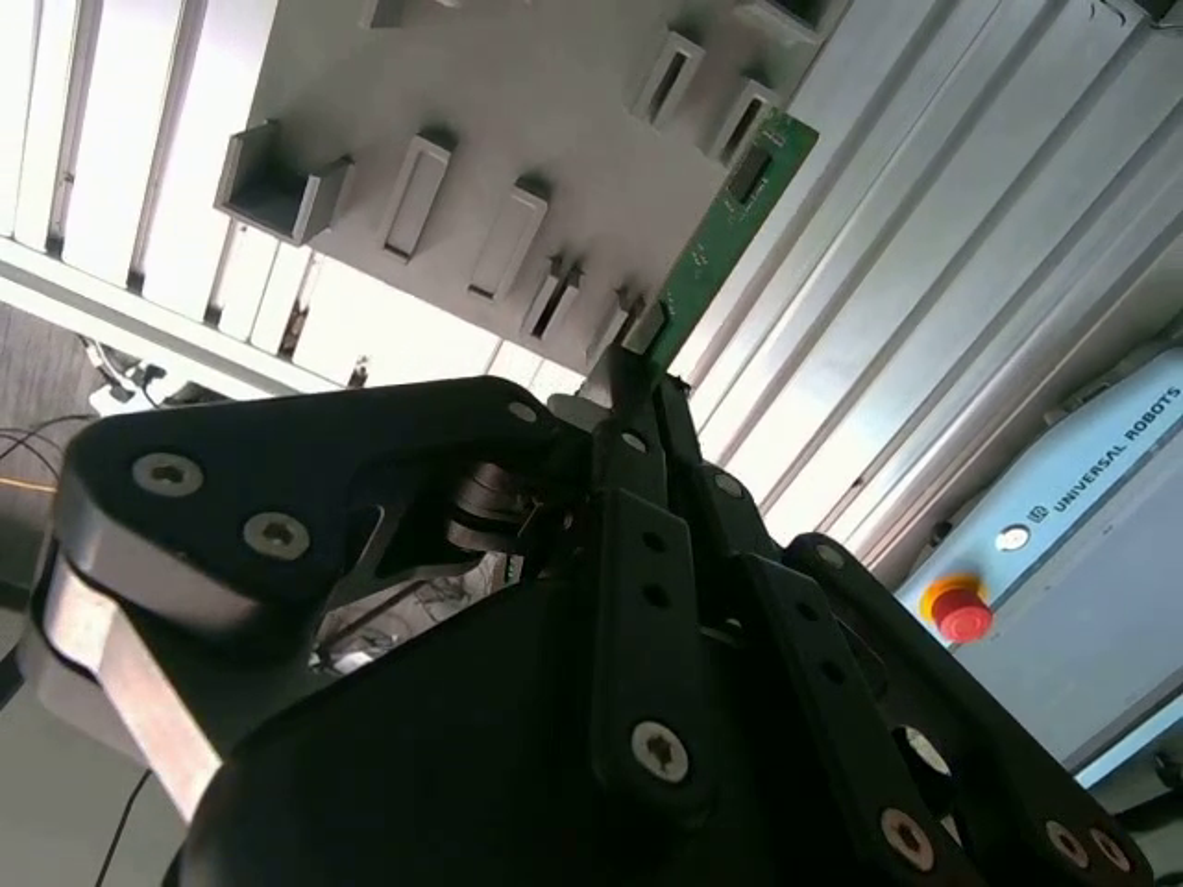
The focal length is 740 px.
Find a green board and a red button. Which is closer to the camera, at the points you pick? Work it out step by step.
Green board: pixel (782, 143), depth ~ 15.2 cm
Red button: pixel (963, 618), depth ~ 39.1 cm
Depths: 15.2 < 39.1
Answer: green board
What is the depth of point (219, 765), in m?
0.06
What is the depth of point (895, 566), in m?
0.45
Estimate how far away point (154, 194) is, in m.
0.35
